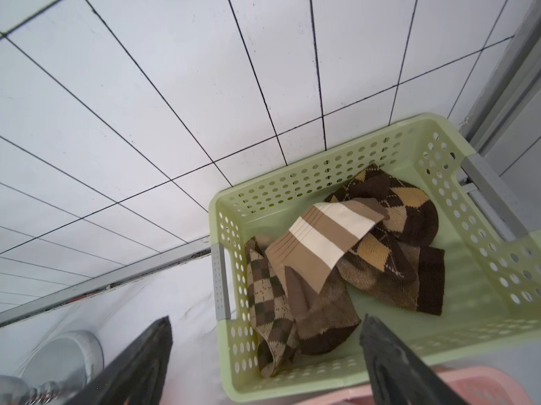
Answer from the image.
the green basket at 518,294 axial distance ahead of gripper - 93 millimetres
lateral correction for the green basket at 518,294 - right
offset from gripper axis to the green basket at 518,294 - 237 millimetres right / 79 millimetres down
